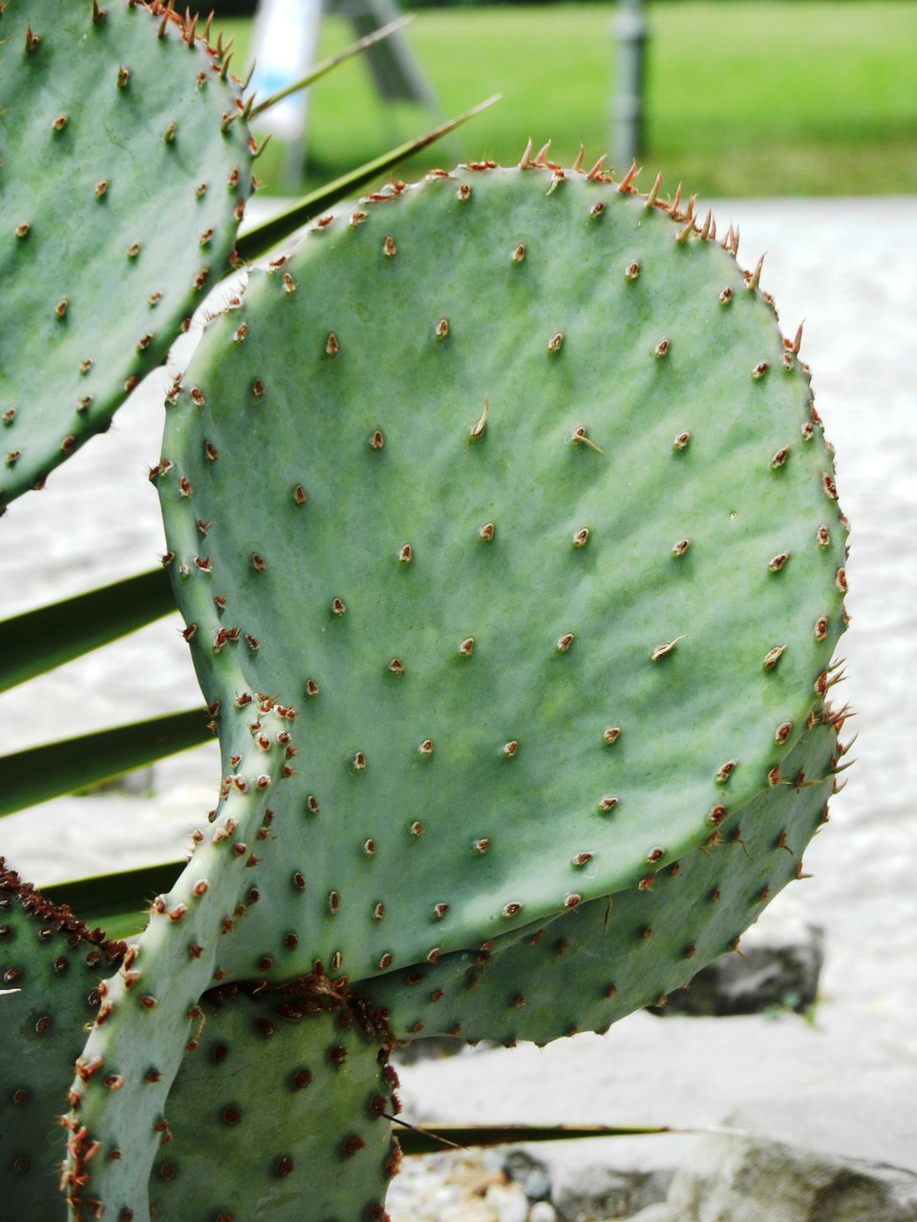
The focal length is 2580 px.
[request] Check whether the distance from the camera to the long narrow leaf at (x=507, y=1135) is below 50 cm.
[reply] no
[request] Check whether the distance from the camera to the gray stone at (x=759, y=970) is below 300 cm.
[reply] yes
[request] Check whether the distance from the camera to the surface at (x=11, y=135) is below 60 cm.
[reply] no
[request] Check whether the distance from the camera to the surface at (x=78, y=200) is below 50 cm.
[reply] no
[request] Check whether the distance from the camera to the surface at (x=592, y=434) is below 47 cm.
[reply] no
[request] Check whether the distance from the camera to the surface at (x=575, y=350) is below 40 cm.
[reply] no
